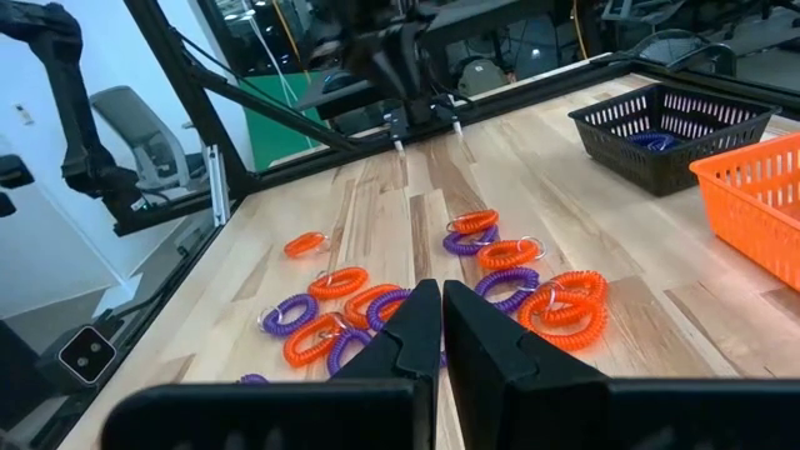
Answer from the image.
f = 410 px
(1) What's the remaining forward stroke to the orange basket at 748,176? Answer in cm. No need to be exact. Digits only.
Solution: 19
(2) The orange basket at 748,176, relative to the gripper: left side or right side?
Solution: right
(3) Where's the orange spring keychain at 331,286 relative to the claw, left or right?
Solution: left
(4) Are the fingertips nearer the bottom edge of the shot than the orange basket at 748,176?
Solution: yes
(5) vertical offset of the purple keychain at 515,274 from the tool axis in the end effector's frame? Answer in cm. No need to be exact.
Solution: 10 down
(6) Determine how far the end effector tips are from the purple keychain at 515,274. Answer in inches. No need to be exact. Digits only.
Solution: 9
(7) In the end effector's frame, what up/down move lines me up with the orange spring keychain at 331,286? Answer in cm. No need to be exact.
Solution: 14 down
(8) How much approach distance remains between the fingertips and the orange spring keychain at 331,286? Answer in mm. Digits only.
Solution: 263
